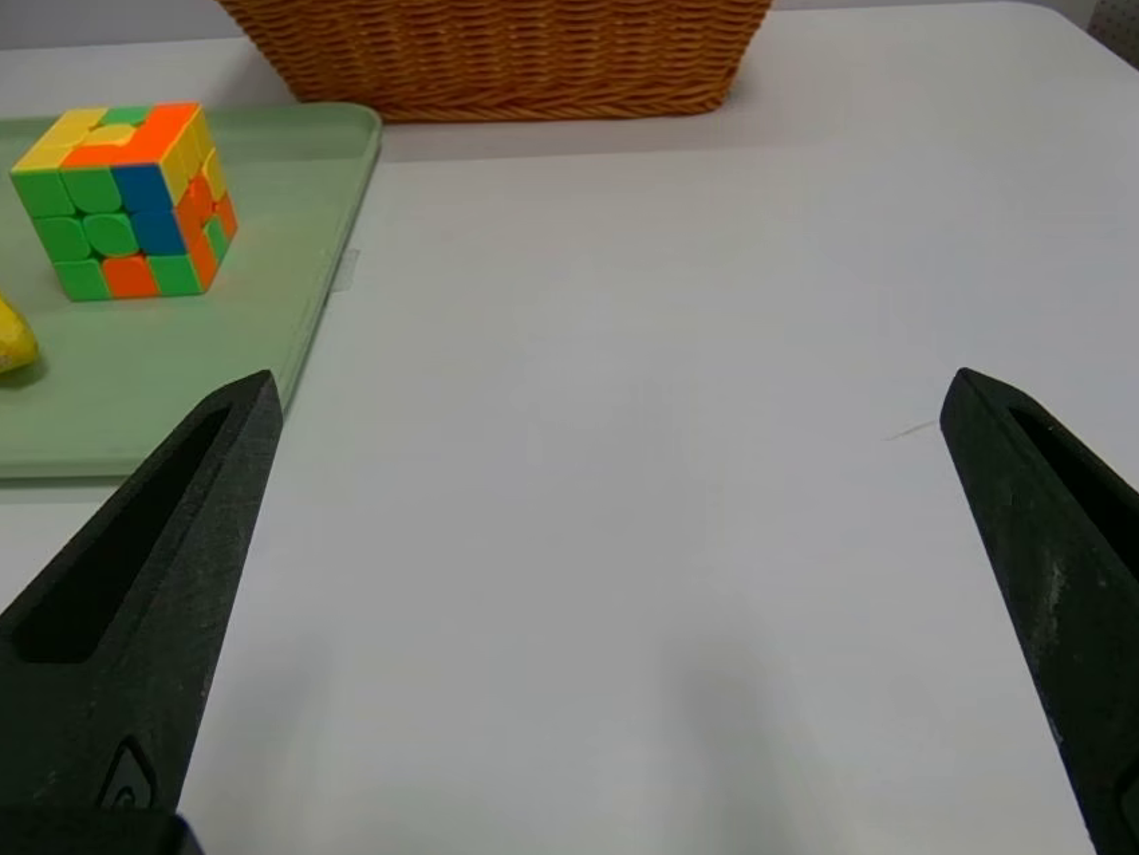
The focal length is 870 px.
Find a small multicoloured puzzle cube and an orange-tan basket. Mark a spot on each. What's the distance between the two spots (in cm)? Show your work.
Small multicoloured puzzle cube: pixel (118, 177), depth ≈ 30.3 cm
Orange-tan basket: pixel (428, 32), depth ≈ 41.2 cm
Difference in the image plane ≈ 13.9 cm
Depth difference = 41.2 - 30.3 = 10.9 cm
Straight-line distance = √(difference in the image plane² + depth difference²) = √(13.9² + 10.9²) = 17.7 cm
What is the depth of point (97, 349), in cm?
31.4
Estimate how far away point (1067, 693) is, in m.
0.086
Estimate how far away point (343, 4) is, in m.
0.398
